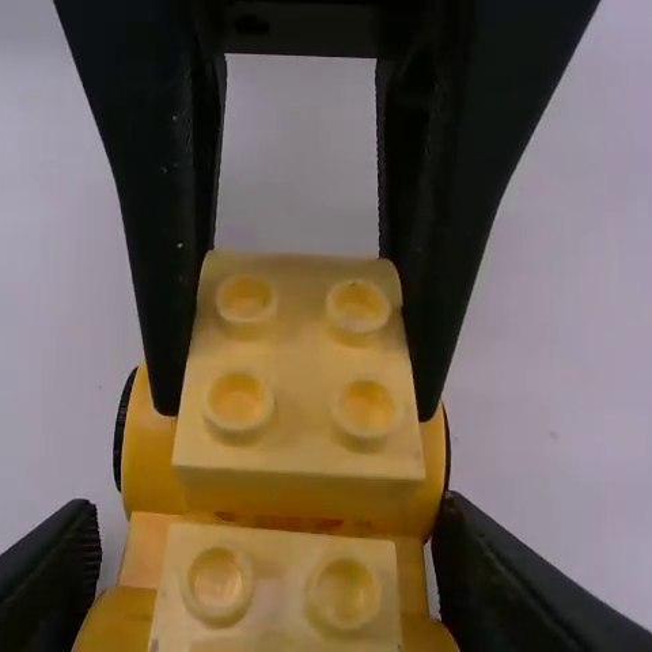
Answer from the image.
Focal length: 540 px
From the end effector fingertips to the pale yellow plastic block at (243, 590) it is 0.03 metres.
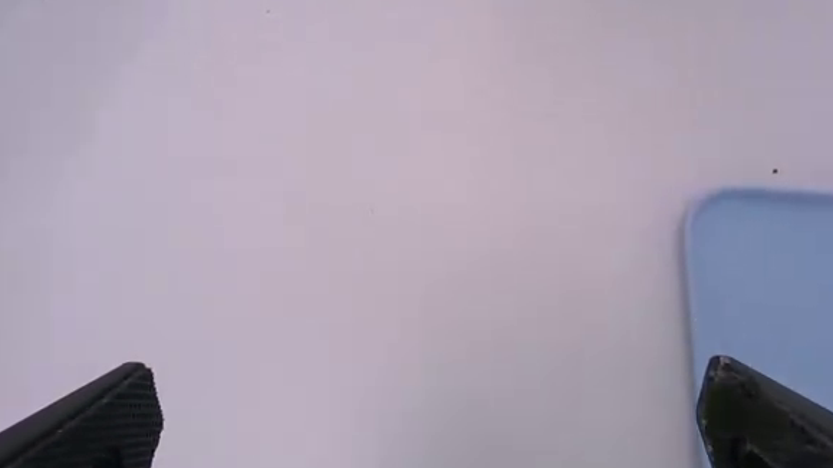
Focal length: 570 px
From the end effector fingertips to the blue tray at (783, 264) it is 0.31 metres.
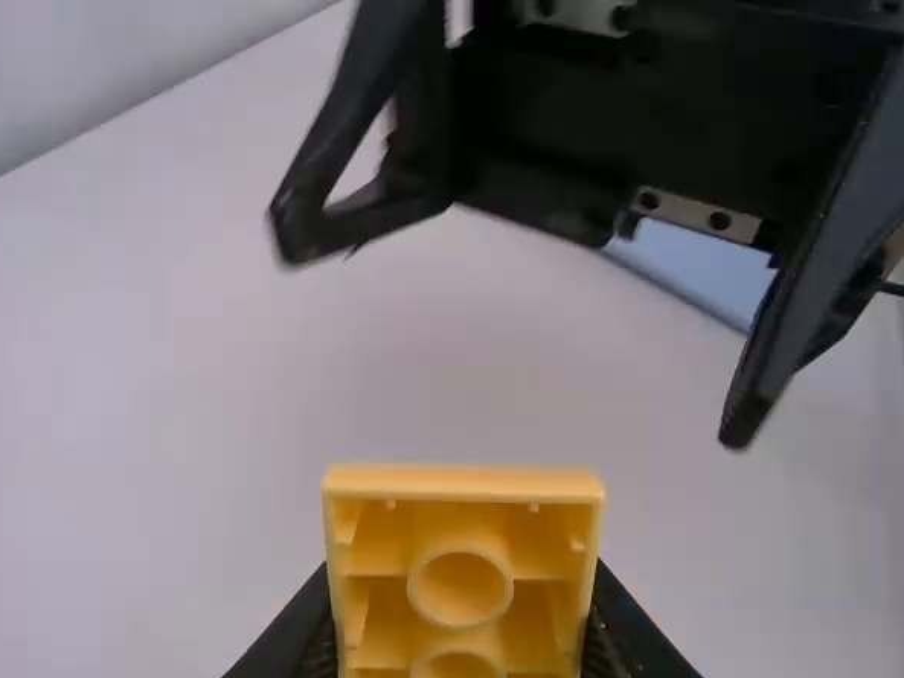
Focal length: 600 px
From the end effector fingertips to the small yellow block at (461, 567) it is 0.02 metres.
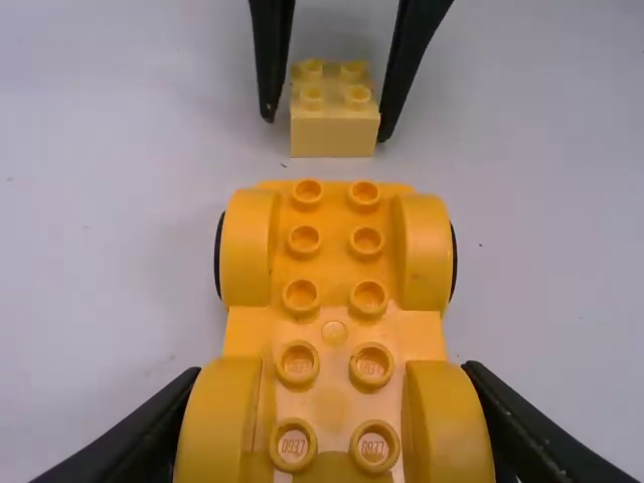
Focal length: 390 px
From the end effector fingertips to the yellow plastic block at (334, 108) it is 0.09 metres.
